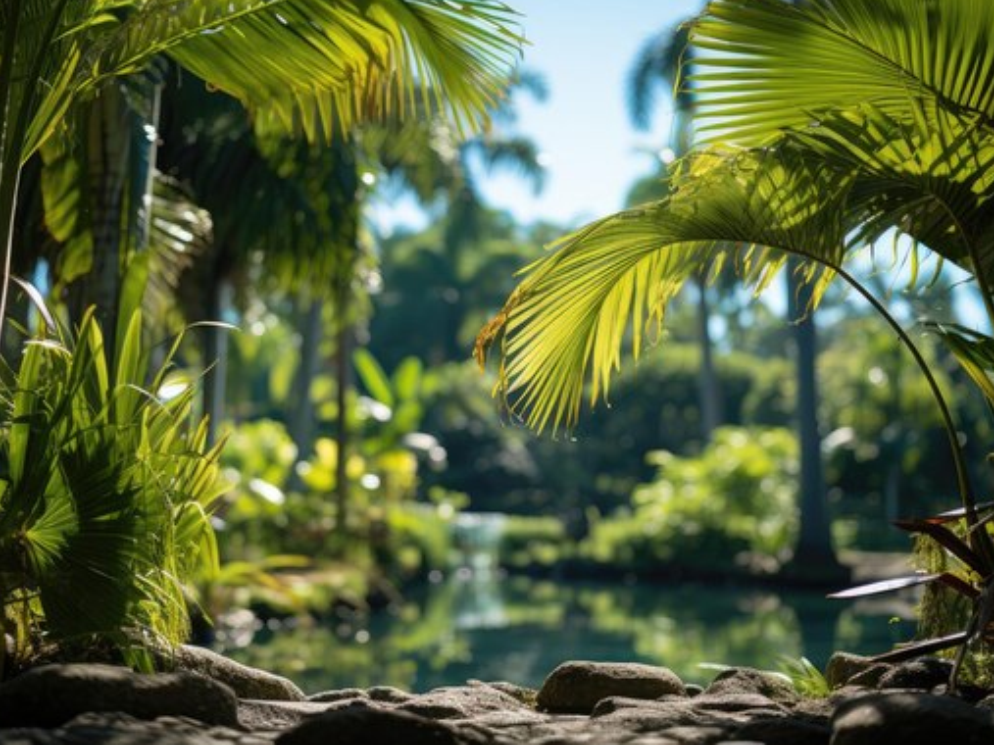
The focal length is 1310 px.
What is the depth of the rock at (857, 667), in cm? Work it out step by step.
Edge pixels: (825, 678), (887, 663)
Real size ≈ 23.5 cm
Size in the image = √((887 − 825)² + (678 − 663)²) = 64 px
Distance from the camera = focal length × real size ÷ size in the image = 1310 × 23.5 ÷ 64 = 481.0 cm
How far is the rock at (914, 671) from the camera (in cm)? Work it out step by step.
Edge pixels: (879, 681), (948, 680)
Real size ≈ 22.3 cm
Size in the image = √((948 − 879)² + (681 − 680)²) = 69 px
Distance from the camera = focal length × real size ÷ size in the image = 1310 × 22.3 ÷ 69 = 423.4 cm
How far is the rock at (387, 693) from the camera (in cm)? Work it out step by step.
Edge pixels: (367, 692), (413, 695)
Real size ≈ 16.5 cm
Size in the image = √((413 − 367)² + (695 − 692)²) = 46 px
Distance from the camera = focal length × real size ÷ size in the image = 1310 × 16.5 ÷ 46 = 469.9 cm
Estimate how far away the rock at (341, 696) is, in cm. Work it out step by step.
Edge pixels: (308, 699), (367, 692)
Real size ≈ 21.4 cm
Size in the image = √((367 − 308)² + (699 − 692)²) = 59 px
Distance from the camera = focal length × real size ÷ size in the image = 1310 × 21.4 ÷ 59 = 475.2 cm
